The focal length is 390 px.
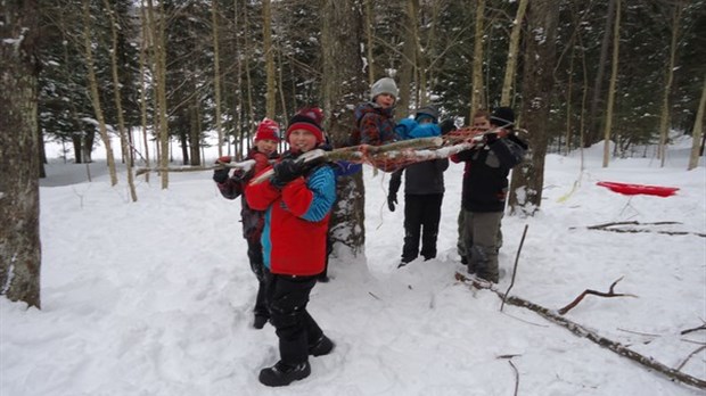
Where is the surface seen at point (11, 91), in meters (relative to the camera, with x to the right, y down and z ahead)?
(-2.77, -0.86, 3.13)

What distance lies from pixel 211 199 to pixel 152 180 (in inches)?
289

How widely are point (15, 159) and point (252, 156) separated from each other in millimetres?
1938

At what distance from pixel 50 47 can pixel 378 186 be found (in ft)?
49.0

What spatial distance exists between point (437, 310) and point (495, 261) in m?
0.94

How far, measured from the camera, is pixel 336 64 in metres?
4.01

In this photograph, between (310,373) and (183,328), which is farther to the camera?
(183,328)

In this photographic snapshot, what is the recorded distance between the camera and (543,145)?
676 centimetres

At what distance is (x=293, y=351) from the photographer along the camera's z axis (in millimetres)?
2650

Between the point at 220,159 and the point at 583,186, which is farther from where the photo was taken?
the point at 583,186

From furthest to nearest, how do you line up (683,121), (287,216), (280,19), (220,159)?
(683,121)
(280,19)
(220,159)
(287,216)

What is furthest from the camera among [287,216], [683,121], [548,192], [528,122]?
[683,121]

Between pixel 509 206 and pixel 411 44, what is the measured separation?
10.1 metres

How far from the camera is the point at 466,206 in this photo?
4.13 meters

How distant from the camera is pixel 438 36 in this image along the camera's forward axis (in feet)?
56.2

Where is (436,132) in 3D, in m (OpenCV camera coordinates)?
(0.89, -0.70, 4.09)

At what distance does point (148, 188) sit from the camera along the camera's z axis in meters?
12.9

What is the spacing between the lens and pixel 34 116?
3355mm

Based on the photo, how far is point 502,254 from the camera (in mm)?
4836

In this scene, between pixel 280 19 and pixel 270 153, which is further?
pixel 280 19

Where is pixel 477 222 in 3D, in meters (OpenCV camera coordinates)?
(1.30, 0.25, 4.01)

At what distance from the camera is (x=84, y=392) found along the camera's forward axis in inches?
99.0

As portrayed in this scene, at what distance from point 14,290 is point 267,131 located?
2549mm
